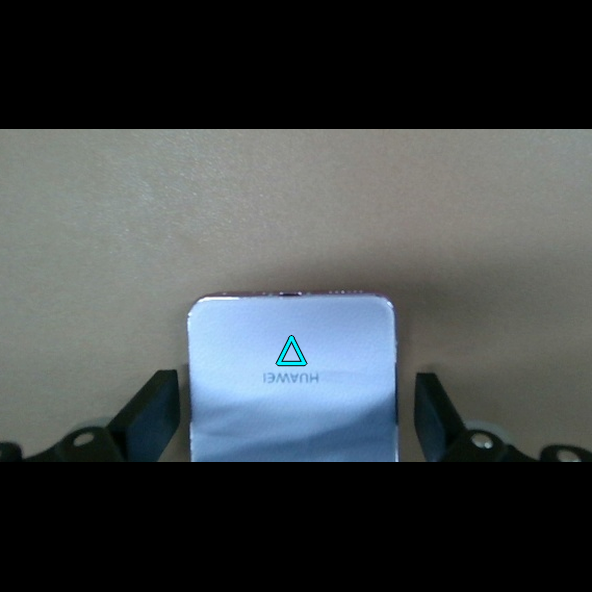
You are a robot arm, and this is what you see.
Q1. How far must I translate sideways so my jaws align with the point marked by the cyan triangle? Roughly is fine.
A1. 2 mm left.

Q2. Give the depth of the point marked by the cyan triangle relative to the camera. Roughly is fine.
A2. 142 mm.

